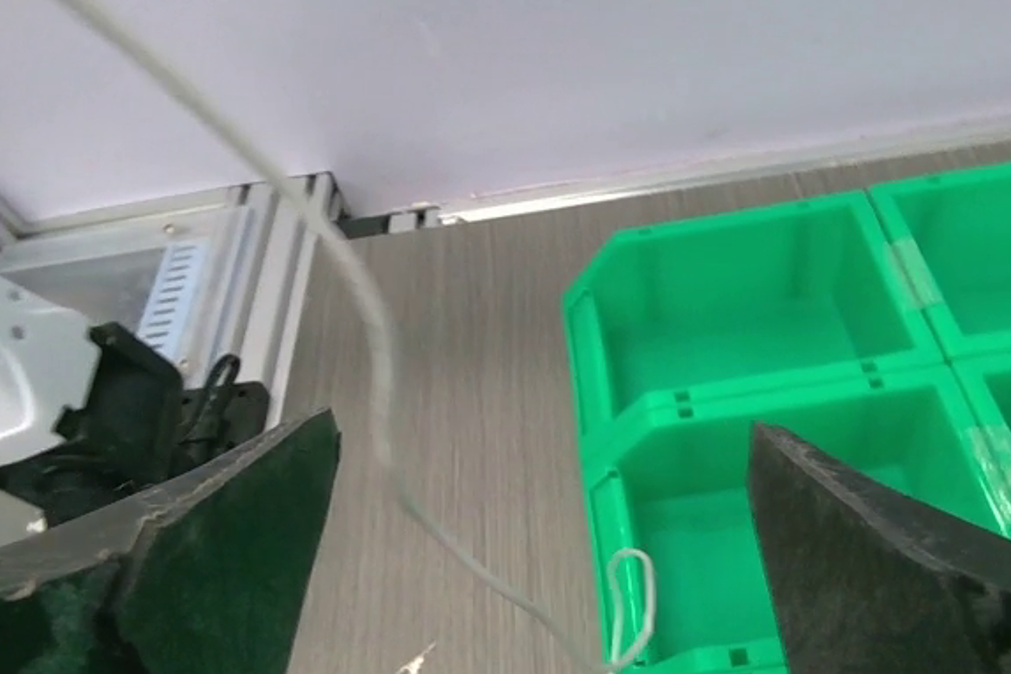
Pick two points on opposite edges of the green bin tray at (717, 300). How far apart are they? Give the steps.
Actual span ≈ 17.7 cm
Edges: (571, 350), (890, 267)
Span in the image = √((890 - 571)² + (350 - 267)²) = 330 px
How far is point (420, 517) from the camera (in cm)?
43.1
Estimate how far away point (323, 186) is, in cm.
63.2
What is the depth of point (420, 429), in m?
0.475
